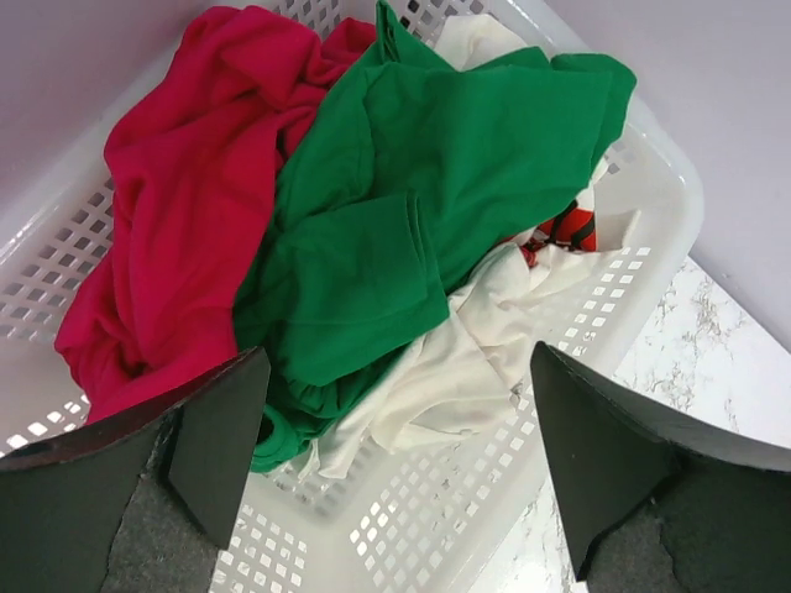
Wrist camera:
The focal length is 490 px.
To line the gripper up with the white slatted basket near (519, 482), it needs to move 6.2 centimetres to the right.
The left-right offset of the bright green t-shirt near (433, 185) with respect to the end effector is 1.6 centimetres to the right.
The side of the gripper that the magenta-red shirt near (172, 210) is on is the left.
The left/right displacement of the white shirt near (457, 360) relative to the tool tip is 3.0 centimetres to the right.
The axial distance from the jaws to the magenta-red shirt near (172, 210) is 7.7 centimetres.
